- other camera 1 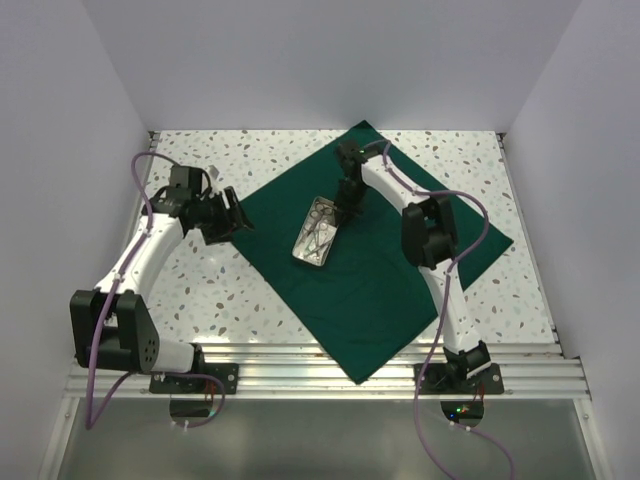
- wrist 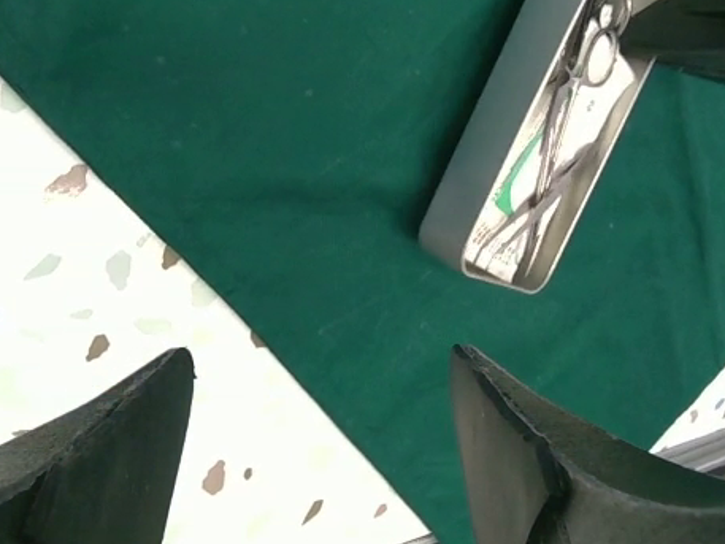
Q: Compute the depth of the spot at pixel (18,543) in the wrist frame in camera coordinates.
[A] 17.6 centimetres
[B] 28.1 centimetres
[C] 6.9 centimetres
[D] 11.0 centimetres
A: C
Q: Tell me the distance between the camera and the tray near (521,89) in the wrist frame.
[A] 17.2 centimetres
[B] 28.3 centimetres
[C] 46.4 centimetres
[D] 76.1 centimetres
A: B
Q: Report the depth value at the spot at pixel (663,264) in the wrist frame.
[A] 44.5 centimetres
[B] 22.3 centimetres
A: A
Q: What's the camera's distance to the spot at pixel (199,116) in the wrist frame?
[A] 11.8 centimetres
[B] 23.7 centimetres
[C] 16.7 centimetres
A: B
